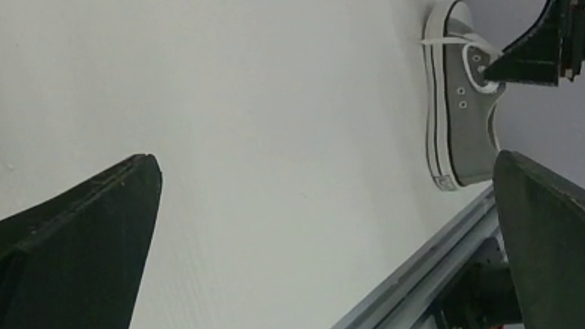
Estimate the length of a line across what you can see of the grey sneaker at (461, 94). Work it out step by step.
Real size ≈ 8.1 cm
Edge pixels: (430, 96), (502, 93)
Apparent size = √((502 − 430)² + (96 − 93)²) = 72 px
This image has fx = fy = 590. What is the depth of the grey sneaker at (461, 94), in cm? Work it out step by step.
Depth = focal length × real size / apparent size = 590 × 8.1 / 72 = 66.4 cm
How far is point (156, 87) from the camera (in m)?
0.343
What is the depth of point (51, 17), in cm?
29.8
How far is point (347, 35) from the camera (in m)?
0.553
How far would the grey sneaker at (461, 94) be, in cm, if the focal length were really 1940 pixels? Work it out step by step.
Depth = focal length × real size / apparent size = 1940 × 8.1 / 72 = 218.2 cm
